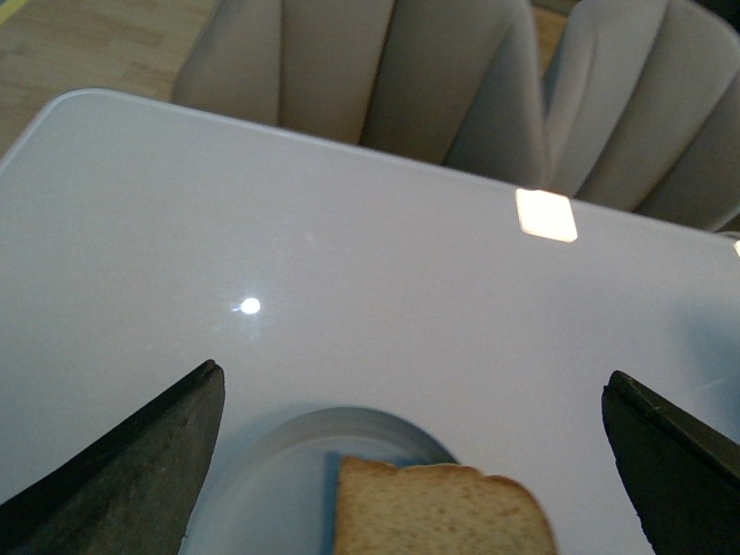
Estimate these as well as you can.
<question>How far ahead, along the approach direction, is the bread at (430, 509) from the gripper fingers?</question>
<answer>10.5 cm</answer>
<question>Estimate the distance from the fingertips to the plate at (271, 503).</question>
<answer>24.2 cm</answer>
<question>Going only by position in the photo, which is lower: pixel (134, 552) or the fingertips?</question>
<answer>pixel (134, 552)</answer>
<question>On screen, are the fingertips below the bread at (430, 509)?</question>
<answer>no</answer>
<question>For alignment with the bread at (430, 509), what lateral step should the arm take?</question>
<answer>right: 3.1 cm</answer>
